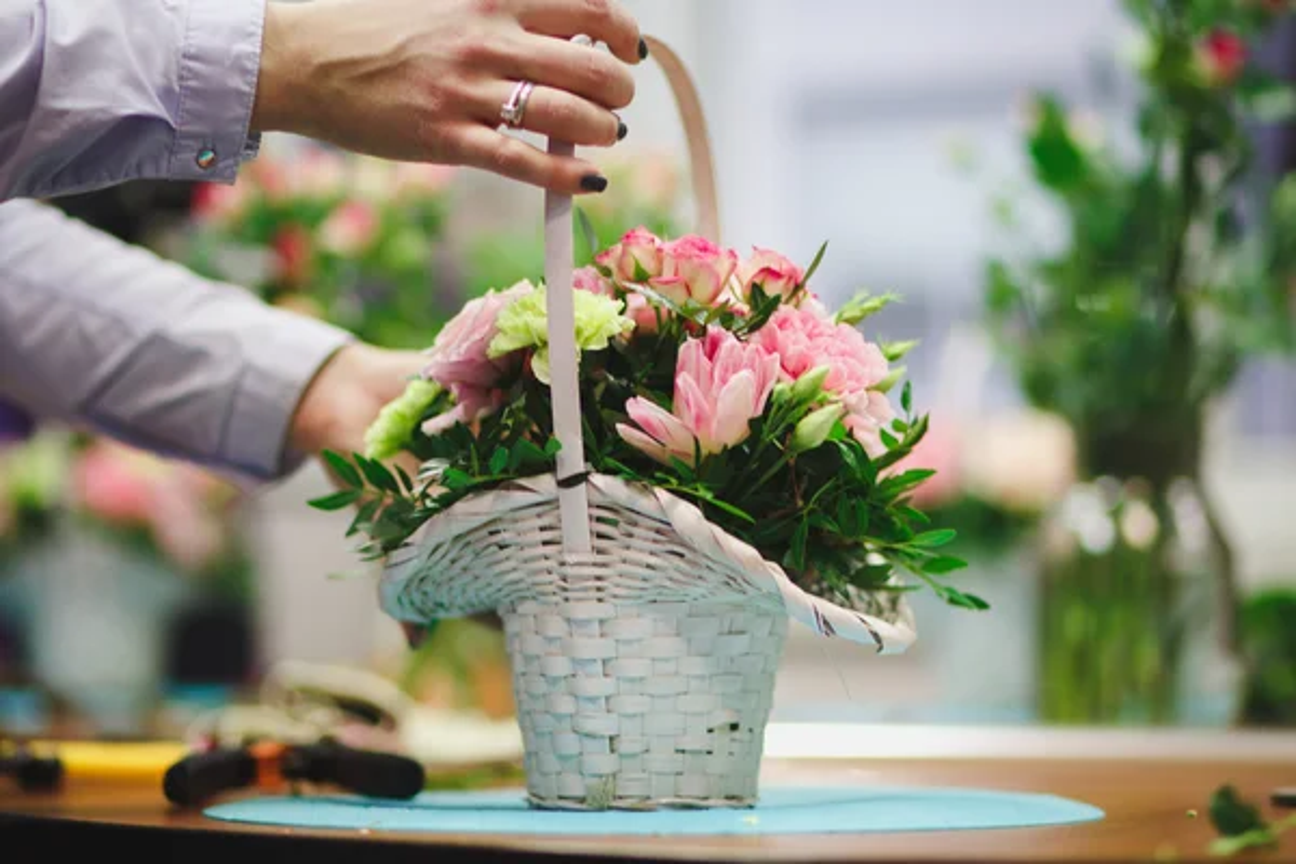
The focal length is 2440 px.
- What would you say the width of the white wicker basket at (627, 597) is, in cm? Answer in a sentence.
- The true width of the white wicker basket at (627, 597) is 20.2 centimeters.
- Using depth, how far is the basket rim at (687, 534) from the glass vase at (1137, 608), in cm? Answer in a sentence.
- A straight line from the basket rim at (687, 534) to the glass vase at (1137, 608) would be 79.9 centimeters long.
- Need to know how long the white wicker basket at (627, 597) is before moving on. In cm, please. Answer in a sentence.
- The overall length of the white wicker basket at (627, 597) works out to 30.6 centimeters.
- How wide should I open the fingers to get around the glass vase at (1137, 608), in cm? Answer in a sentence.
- To fit around the glass vase at (1137, 608), the fingers should spread 13.3 centimeters.
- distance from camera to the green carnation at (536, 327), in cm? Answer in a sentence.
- Looking through the camera, the green carnation at (536, 327) is about 96.4 centimeters away.
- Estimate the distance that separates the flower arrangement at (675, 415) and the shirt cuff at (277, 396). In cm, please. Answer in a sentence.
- Going straight from the flower arrangement at (675, 415) to the shirt cuff at (277, 396) covers 37.9 centimeters.
